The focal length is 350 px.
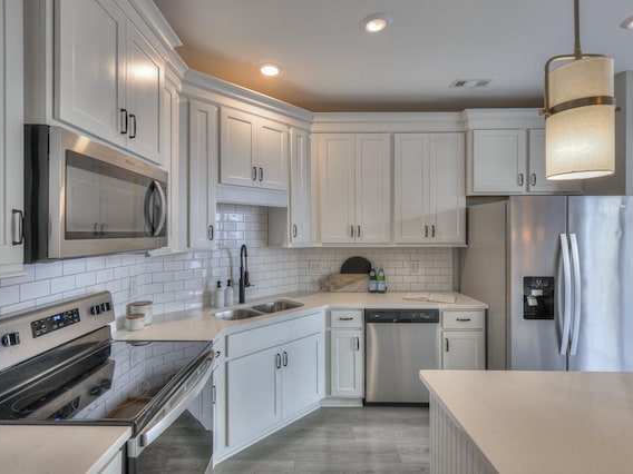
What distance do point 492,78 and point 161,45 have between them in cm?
251

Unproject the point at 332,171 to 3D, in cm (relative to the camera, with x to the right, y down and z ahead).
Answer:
(15, -61, 333)

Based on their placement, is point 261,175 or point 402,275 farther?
point 402,275

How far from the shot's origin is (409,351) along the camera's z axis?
9.88ft

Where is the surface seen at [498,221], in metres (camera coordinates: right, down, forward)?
(1.41, -0.12, 2.80)

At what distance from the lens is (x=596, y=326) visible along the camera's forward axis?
265 centimetres

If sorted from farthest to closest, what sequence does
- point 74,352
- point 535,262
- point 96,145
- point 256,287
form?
point 256,287, point 535,262, point 74,352, point 96,145

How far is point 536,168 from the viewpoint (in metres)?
3.29

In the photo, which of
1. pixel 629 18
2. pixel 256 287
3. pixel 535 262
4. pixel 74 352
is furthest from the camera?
pixel 256 287

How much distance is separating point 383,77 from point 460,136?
1.00 metres

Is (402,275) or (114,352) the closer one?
(114,352)

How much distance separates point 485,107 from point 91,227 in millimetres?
3624

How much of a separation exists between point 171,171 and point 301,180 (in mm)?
1300

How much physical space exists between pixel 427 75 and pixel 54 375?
10.00 feet

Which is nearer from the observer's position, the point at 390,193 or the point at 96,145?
the point at 96,145

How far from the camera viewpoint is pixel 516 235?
8.75 ft

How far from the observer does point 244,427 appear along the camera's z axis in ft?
7.61

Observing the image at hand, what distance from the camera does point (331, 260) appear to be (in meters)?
3.63

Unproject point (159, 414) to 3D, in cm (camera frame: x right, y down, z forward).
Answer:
(-51, 58, 114)

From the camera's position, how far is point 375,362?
3.01 metres

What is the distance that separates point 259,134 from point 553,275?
247 centimetres

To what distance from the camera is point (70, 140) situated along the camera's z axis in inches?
44.3

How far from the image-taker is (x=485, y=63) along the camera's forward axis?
8.81 ft
